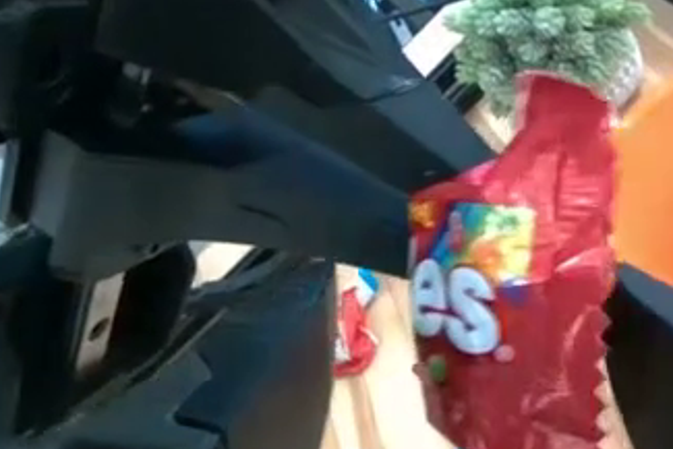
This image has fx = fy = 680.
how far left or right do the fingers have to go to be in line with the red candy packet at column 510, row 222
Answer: right: 0.1 centimetres
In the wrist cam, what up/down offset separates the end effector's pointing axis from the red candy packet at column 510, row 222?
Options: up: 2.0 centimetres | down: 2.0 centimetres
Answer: up: 2.0 centimetres
